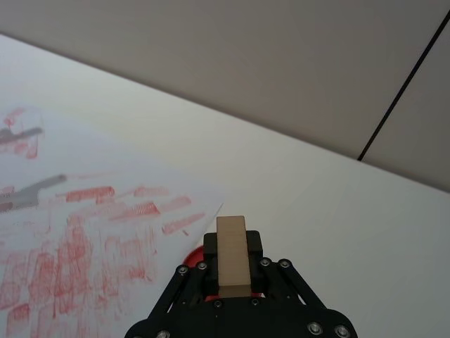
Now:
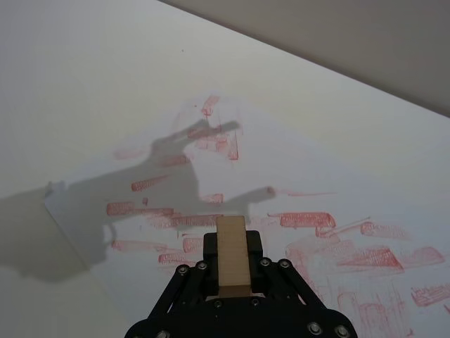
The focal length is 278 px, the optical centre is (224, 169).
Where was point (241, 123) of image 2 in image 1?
[44, 128]
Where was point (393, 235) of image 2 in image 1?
[159, 193]
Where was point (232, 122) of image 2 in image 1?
[35, 129]
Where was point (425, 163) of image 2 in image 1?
[193, 142]
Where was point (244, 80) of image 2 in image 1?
[54, 94]
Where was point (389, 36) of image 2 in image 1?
[164, 54]
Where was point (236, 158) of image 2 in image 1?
[34, 156]
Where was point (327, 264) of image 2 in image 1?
[101, 221]
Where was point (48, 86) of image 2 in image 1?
out of view
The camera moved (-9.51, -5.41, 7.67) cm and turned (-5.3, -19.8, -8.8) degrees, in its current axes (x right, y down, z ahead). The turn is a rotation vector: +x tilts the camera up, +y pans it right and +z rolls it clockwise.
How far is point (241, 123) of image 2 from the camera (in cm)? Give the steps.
Same point in image 1: (44, 128)
Lens distortion: small
Without the rotation = (44, 128) rotated by (5.3, 19.8, 8.8) degrees = (166, 91)
Disparity in x = 166 − 241 = -75 px
Pixels from centre = 166 − 224 = -58 px
Depth = (focal length × move right − pixels from centre × move ahead) / disparity = (278 × (-9.51) − (-58) × 7.67) / (-75) = (-2643.78 − (-444.86)) / (-75) = -2198.92 / (-75) = 29.3 cm
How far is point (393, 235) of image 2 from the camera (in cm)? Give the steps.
Same point in image 1: (159, 193)
Lens distortion: small
Without the rotation = (159, 193) rotated by (5.3, 19.8, 8.8) degrees = (255, 164)
Disparity in x = 255 − 393 = -138 px
Pixels from centre = 255 − 224 = 31 px
Depth = (focal length × move right − pixels from centre × move ahead) / disparity = (278 × (-9.51) − 31 × 7.67) / (-138) = (-2643.78 − 237.77) / (-138) = -2881.55 / (-138) = 20.9 cm
